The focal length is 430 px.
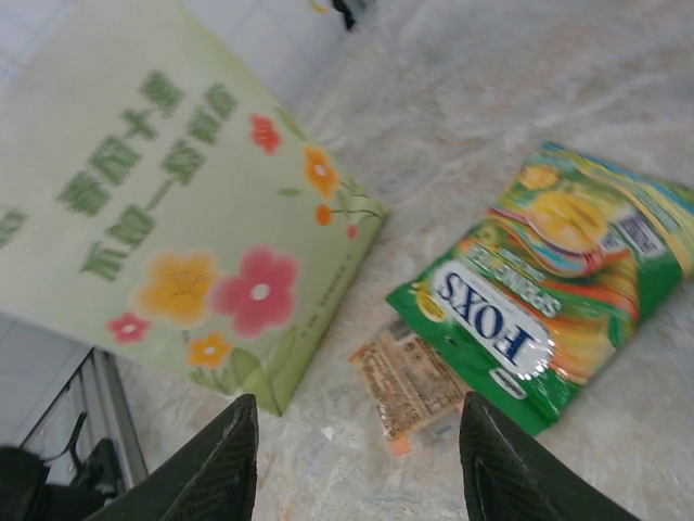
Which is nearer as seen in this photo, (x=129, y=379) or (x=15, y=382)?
(x=129, y=379)

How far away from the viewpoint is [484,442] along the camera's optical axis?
0.252 feet

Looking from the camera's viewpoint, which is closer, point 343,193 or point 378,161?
point 343,193

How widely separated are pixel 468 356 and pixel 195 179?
19.6cm

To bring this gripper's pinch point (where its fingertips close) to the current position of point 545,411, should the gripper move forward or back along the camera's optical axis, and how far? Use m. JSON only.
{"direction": "forward", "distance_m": 0.128}

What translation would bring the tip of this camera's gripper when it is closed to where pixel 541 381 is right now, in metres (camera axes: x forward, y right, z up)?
(0.129, 0.099, -0.029)

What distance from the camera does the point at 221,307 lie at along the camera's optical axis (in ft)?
0.92

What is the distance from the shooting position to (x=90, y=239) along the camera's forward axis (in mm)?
221

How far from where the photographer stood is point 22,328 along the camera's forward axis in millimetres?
600

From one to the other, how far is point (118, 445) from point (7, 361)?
26.9 cm

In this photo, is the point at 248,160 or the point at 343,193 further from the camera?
the point at 343,193

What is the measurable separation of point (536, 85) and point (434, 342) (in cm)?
24.5

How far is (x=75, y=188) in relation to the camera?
0.692 ft

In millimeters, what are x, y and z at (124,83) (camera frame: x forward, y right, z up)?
(217, -117, 92)

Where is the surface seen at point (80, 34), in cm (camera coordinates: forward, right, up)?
(20.3, -13.1, 11.0)

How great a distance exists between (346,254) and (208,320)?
121 millimetres

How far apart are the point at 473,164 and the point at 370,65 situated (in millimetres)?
291

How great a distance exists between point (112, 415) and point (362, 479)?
15.55 inches

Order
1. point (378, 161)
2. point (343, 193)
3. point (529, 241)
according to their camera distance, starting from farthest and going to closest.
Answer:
point (378, 161) > point (343, 193) > point (529, 241)

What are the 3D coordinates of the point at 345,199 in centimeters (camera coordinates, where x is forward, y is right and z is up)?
(34.2, -0.5, 5.0)

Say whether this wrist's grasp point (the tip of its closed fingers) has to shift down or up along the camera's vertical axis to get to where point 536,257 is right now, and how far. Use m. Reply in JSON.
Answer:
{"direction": "up", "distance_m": 0.037}

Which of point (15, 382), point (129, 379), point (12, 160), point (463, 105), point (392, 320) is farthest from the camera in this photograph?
point (15, 382)

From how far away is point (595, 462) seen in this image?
0.677ft

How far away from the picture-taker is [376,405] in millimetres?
262

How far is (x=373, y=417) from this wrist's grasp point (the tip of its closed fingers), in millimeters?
215

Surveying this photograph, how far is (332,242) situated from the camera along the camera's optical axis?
33.1 centimetres

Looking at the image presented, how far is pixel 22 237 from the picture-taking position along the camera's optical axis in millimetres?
204
